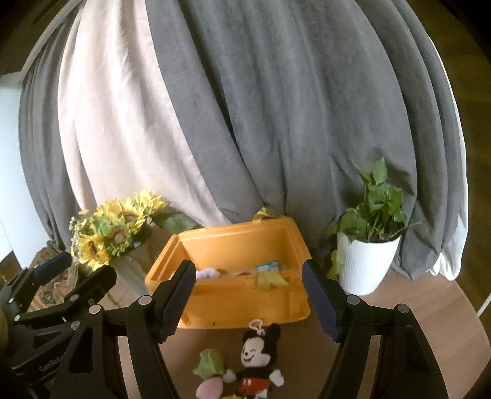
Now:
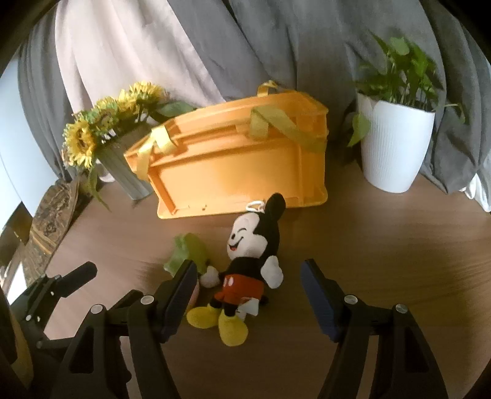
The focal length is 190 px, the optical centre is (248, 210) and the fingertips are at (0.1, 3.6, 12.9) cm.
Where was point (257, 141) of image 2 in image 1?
[259, 290]
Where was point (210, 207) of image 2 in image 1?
[218, 323]
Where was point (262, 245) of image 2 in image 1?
[267, 358]
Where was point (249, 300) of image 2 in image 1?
[261, 391]
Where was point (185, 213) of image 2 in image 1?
[197, 326]
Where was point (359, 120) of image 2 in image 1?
[337, 253]
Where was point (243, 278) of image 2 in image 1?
[256, 379]
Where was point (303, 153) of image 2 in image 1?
[292, 292]
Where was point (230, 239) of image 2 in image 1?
[244, 355]
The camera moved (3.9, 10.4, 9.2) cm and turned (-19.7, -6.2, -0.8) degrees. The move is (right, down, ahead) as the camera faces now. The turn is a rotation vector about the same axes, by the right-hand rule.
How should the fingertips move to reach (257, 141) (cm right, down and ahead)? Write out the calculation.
Match in image 1: (259, 290)
Lens distortion: too large to triangulate
Estimated depth ≈ 20.6 cm
Right of the camera ≈ 1.0 cm
Down from the camera ≈ -7.9 cm
From the fingertips = (right, down, depth) - fingertips = (1.0, -7.9, 20.6) - (0.1, 3.6, 12.9) = (0.9, -11.5, 7.7) cm
Between the fingers? no
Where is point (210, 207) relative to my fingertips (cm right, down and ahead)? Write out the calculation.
Match in image 1: (218, 323)
Lens distortion: too large to triangulate
Estimated depth ≈ 29.7 cm
Right of the camera ≈ -6.1 cm
Down from the camera ≈ -0.6 cm
From the fingertips = (right, down, depth) - fingertips = (-6.1, -0.6, 29.7) - (0.1, 3.6, 12.9) = (-6.2, -4.2, 16.8) cm
Between the fingers? no
